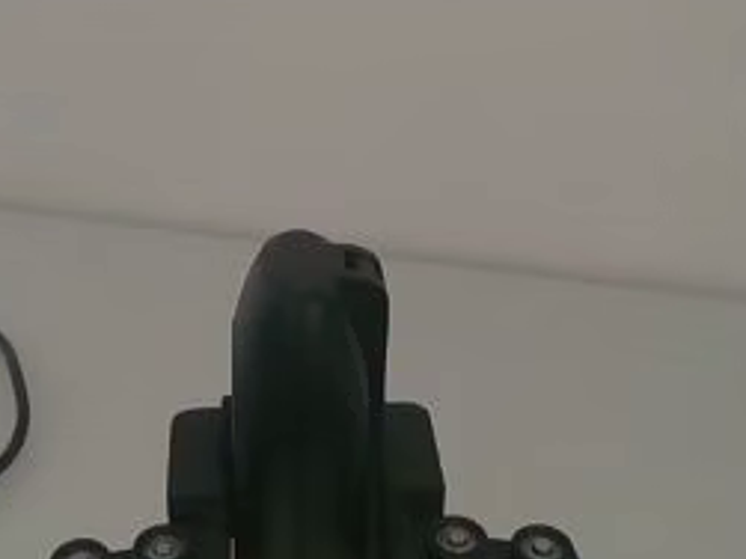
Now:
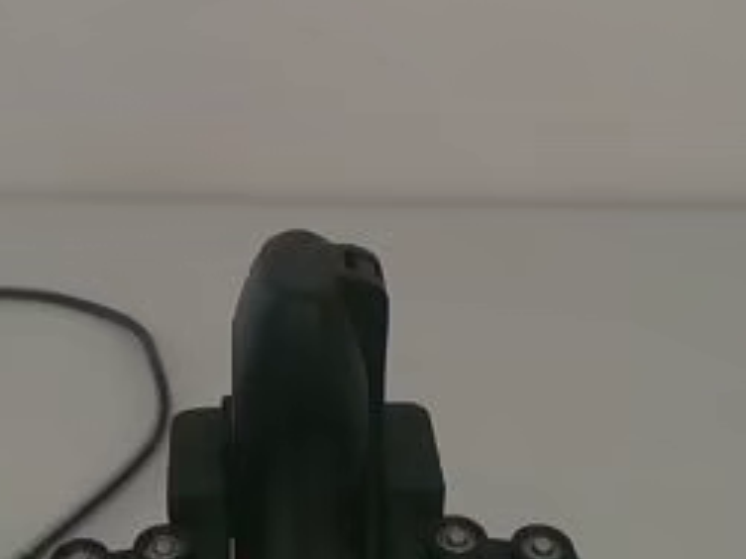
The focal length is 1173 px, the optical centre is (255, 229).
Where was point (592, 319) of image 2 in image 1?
[439, 373]
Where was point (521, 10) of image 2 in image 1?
[405, 72]
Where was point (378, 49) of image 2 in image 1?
[267, 90]
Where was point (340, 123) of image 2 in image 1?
[221, 155]
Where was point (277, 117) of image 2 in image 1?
[162, 142]
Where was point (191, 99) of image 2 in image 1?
[80, 114]
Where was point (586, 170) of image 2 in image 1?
[448, 228]
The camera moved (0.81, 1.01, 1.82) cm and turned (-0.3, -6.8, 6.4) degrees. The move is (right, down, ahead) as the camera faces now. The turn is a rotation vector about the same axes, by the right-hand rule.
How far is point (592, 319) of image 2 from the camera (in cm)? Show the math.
Same point in image 1: (439, 373)
Lens distortion: small
Corrected for the turn = (439, 373) rotated by (0.3, 6.8, -6.4) degrees = (600, 341)
Parallax in y = 341 - 319 = 22 px
Pixels from centre = 341 - 229 = 112 px
Depth = (focal length · move down - pixels from centre · move ahead) / parallax = (1173 · 1.01 - 112 · 1.82) / 22 = (1184.73 - 203.84) / 22 = 980.89 / 22 = 44.6 cm
